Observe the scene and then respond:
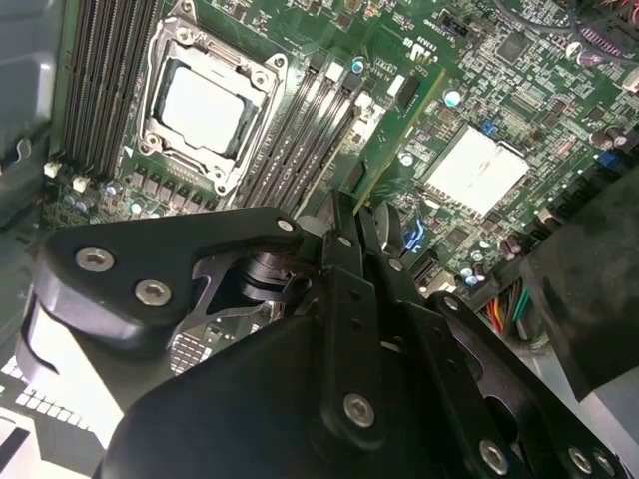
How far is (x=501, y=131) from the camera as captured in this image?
22.5 cm

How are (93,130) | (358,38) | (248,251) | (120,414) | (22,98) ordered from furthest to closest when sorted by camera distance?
(93,130) > (22,98) > (358,38) > (248,251) > (120,414)

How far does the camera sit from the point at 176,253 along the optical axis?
0.085 meters

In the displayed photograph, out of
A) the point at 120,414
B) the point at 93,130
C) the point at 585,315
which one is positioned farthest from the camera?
the point at 93,130

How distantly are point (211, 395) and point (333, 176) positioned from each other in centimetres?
20.4

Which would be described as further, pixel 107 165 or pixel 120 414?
pixel 107 165

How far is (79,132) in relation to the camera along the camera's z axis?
0.848 feet

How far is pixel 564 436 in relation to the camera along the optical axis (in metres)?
0.085

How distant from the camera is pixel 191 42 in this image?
8.48 inches

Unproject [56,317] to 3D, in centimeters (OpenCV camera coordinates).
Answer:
(-4.7, 1.5, 7.0)

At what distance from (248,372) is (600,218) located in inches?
8.28

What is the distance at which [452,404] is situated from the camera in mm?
74

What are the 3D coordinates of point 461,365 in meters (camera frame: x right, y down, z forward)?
(0.032, 0.029, 0.087)

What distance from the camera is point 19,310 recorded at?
0.254 m

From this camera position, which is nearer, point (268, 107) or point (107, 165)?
point (268, 107)

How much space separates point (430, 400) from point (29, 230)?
326 mm

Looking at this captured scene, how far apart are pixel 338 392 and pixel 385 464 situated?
0.014 meters

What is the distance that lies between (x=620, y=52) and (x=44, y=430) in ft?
1.184

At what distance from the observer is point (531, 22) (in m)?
0.188

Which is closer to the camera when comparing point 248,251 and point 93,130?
point 248,251

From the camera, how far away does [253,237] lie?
10.5 centimetres

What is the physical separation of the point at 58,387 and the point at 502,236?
25.6cm

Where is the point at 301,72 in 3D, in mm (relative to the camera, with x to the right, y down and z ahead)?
(-10, -92, 221)
